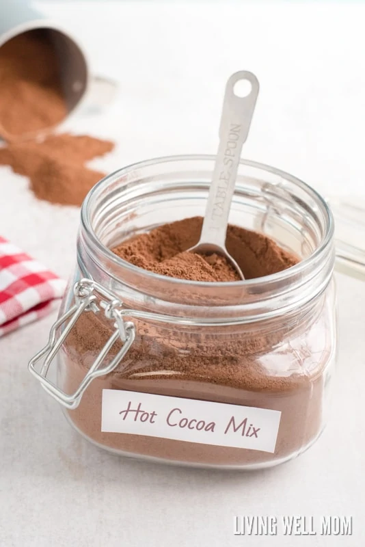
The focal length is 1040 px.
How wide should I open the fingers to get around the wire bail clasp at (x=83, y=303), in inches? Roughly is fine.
1 in
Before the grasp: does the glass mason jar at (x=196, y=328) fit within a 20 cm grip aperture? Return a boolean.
true
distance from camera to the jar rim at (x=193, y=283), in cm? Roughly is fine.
37 cm
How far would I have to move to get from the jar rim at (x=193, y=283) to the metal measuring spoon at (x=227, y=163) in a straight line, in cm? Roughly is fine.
7 cm
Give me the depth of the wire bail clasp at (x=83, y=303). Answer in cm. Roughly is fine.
40 cm
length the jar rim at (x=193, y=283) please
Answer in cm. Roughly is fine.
10 cm
